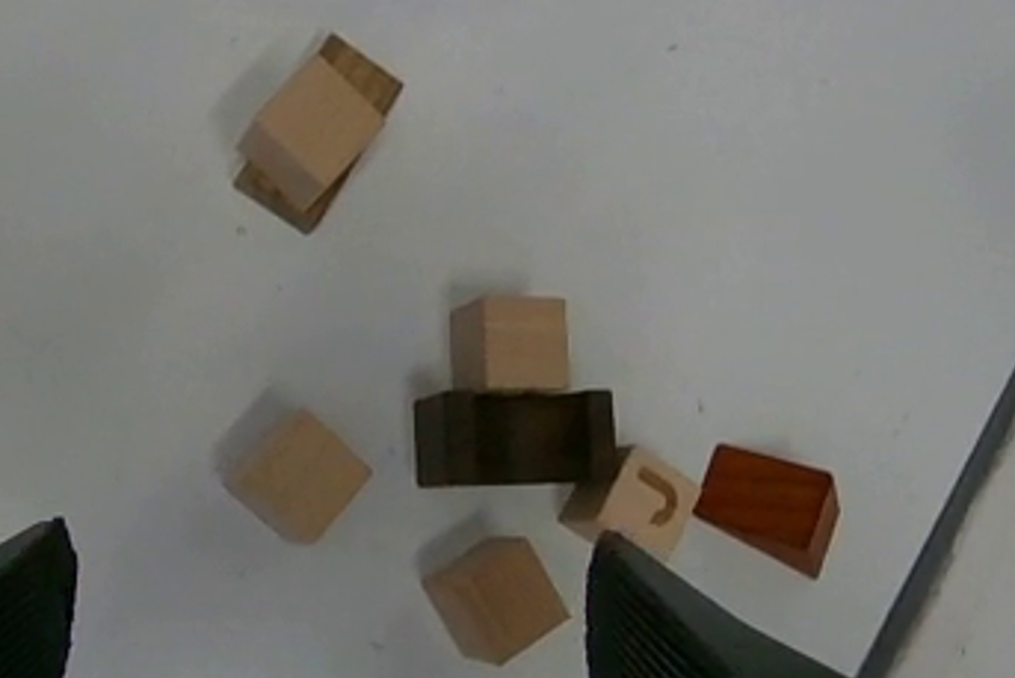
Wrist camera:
Operator: Would pushing the light brown block at (495,599) away from the reddish-brown block at (776,507) send it rightward in this image?
Robot: no
Operator: Sweeping a sheet leftward across the whole view, which ends up covered first: the reddish-brown block at (776,507) or the light brown block at (495,599)?
Robot: the reddish-brown block
Operator: In a horizontally flipped print of this photo, which half, left or right, should you tell a friend to check for the light tan cube at (318,125)?
Robot: right
Operator: If the photo were rotated 90 degrees clockwise, which would be further right: the reddish-brown block at (776,507) or the light tan cube at (318,125)?
Robot: the light tan cube
